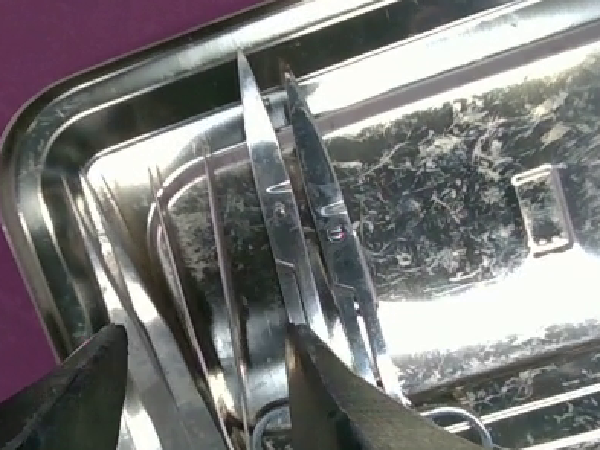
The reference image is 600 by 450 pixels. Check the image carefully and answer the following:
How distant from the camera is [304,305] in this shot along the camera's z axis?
18.3cm

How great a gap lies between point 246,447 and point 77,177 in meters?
0.101

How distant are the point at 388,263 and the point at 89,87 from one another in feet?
0.341

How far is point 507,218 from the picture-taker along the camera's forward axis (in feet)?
0.598

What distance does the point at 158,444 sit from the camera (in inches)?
7.35

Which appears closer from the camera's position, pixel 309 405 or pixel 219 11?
pixel 309 405

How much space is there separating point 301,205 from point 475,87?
0.060 metres

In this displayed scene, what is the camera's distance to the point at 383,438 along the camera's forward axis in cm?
8.0

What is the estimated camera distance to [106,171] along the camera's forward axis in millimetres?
178

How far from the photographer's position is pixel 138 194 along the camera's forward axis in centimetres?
17.9

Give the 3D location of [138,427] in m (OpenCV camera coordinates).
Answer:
(-0.052, 0.065, 0.186)

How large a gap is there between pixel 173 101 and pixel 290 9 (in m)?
0.043

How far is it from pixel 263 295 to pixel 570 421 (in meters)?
0.103

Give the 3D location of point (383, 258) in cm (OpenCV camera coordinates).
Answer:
(2.5, 1.0, 18.3)

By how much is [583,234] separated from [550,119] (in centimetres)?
3.5

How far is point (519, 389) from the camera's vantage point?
0.189m

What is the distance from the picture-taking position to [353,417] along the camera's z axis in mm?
88

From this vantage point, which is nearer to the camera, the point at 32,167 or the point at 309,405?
the point at 309,405

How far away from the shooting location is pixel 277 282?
183 mm

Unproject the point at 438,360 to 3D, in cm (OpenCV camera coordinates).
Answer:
(4.2, 4.2, 18.7)

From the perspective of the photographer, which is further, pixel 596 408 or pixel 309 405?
pixel 596 408
